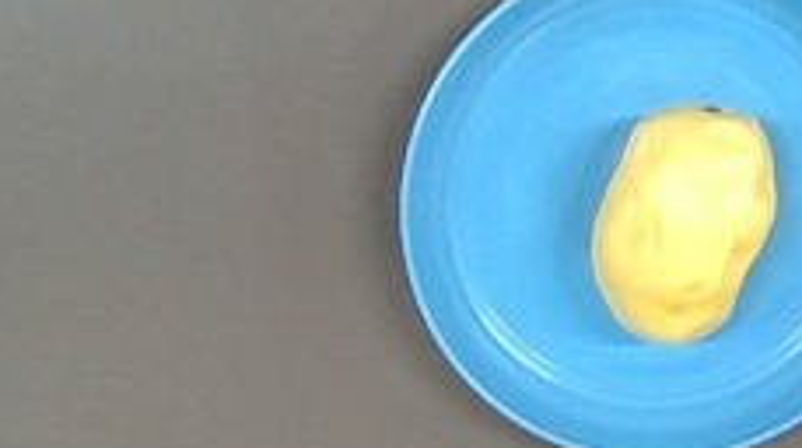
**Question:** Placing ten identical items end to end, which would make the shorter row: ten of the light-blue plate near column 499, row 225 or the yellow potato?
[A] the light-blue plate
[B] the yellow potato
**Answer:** B

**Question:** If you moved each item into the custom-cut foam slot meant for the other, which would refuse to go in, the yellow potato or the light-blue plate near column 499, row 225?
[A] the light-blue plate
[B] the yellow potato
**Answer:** A

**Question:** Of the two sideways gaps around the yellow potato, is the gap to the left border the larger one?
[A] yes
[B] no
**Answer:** A

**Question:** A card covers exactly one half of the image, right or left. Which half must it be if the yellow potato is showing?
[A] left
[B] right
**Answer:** A

